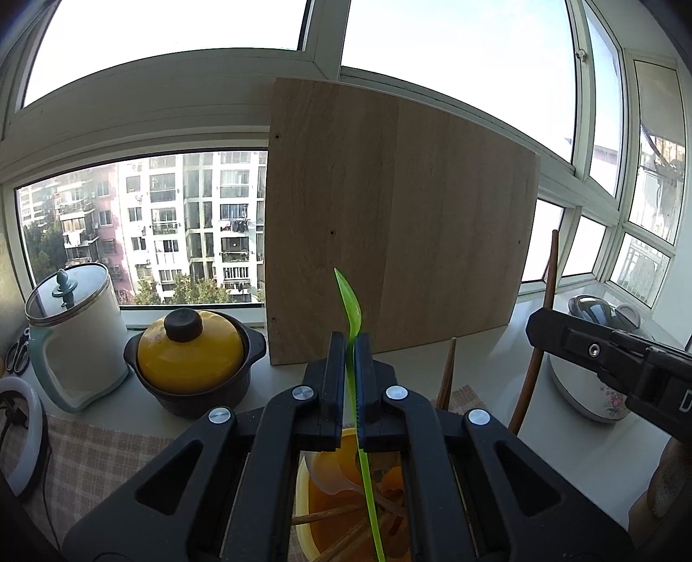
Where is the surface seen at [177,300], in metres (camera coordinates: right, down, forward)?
(-0.328, 0.053, 0.440)

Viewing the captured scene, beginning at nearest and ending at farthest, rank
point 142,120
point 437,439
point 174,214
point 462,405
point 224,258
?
point 437,439 < point 142,120 < point 462,405 < point 174,214 < point 224,258

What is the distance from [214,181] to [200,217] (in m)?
0.067

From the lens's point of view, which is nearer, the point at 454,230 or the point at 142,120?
the point at 142,120

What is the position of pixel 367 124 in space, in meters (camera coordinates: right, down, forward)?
(0.027, -0.199, 0.316)

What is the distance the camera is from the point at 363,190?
0.347m

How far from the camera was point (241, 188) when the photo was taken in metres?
0.398

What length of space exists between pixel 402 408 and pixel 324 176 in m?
0.305

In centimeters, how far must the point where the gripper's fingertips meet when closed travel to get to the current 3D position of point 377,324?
30.5

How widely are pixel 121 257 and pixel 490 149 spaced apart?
0.704 metres

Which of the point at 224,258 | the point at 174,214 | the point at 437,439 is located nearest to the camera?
the point at 437,439

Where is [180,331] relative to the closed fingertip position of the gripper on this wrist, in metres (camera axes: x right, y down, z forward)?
(-0.191, 0.032, 0.127)

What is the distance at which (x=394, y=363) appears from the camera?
0.428 m

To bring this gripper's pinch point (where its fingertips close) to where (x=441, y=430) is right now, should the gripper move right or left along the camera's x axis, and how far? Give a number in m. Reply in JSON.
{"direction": "right", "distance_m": 0.028}

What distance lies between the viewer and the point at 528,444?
262 millimetres

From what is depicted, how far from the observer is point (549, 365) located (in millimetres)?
401

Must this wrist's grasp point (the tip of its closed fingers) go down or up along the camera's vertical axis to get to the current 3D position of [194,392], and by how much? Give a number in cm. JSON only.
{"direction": "down", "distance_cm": 9.6}

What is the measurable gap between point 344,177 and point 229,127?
0.172 meters

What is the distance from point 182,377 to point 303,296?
0.646 ft

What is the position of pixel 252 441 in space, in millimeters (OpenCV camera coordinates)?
(-28, 50, 64)

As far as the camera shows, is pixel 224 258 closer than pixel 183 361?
No

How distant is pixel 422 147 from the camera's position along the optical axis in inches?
13.84

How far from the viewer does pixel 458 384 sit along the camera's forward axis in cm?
38.6

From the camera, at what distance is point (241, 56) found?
0.250 meters

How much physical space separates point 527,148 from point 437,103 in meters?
0.221

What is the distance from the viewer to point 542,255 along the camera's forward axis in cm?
76.0
